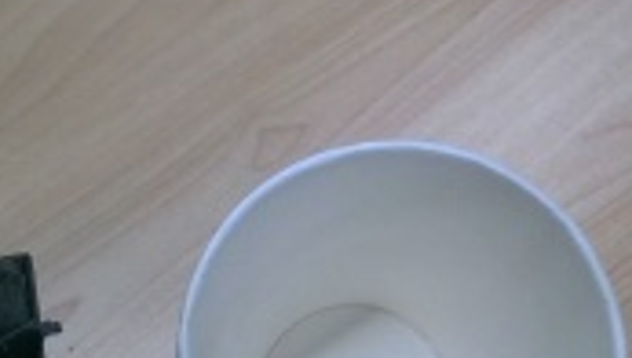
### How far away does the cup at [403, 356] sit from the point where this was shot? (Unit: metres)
0.215m

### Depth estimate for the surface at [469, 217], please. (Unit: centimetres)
15.4cm

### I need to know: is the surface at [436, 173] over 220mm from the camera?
No

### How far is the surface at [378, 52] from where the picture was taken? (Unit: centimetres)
25.6cm

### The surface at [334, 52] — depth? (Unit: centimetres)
25.5cm

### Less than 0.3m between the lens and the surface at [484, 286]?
Yes

